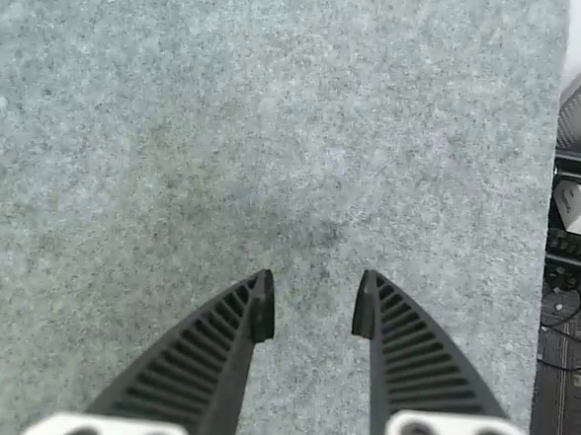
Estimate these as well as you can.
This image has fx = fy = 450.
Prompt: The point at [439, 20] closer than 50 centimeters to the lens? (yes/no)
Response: yes

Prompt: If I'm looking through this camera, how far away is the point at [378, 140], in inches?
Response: 8.6 inches

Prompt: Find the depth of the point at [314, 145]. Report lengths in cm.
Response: 21.8 centimeters

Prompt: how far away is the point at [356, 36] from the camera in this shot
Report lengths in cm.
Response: 23.0 centimeters

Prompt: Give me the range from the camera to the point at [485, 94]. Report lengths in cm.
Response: 22.5 centimeters

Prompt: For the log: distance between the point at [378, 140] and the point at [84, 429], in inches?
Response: 7.1 inches

